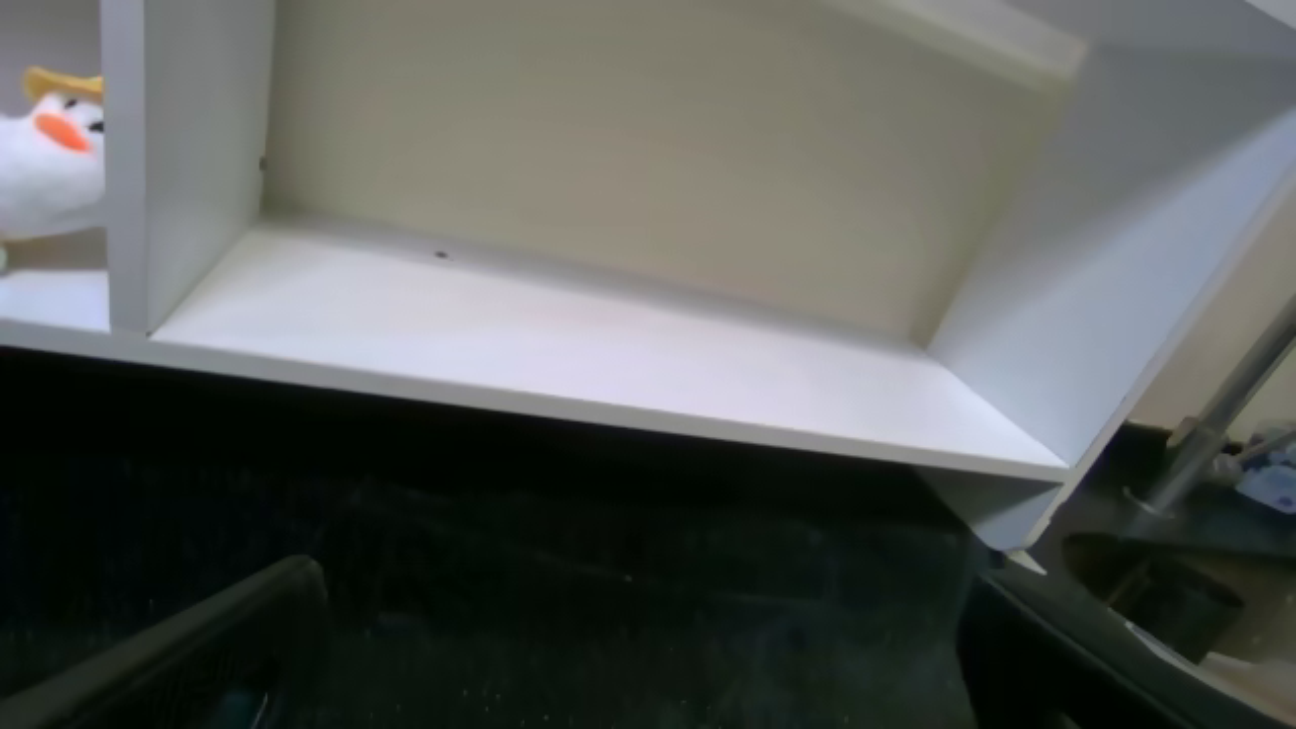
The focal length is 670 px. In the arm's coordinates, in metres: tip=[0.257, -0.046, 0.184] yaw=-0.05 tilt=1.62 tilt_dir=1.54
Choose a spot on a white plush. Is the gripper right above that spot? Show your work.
White plush: at (51, 175)
Going straight down, the gripper lands: below the picture
Gap right in the picture ≈ -0.236 m
Gap up in the picture ≈ 0.184 m
Picture right, in the arm's axes = (cos(yaw), sin(yaw)) = (cos(-0.05), sin(-0.05)) = (0.999, -0.050)
Picture up, in the arm's axes = (-sin(yaw), cos(yaw)) = (0.050, 0.999)
Move = gap right · picture right + gap up · picture up = -0.236 · (0.999, -0.050) + 0.184 · (0.050, 0.999) = (-0.227, 0.196) m
Goal = tip + move = (0.257, -0.046) + (-0.227, 0.196) = (0.030, 0.150) m
Distance to move = √((-0.227)² + 0.196²) = 0.300 m
Lined up (within 0.02 m)? 0.300 ≥ 0.02, so no
